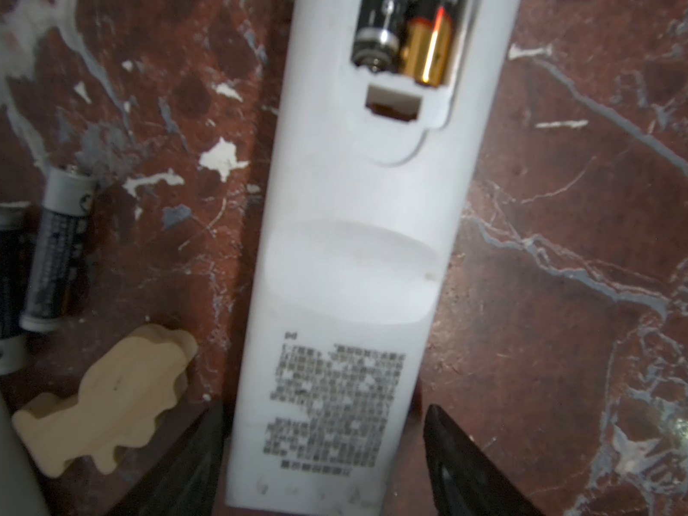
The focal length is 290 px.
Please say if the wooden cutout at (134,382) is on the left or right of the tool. Left
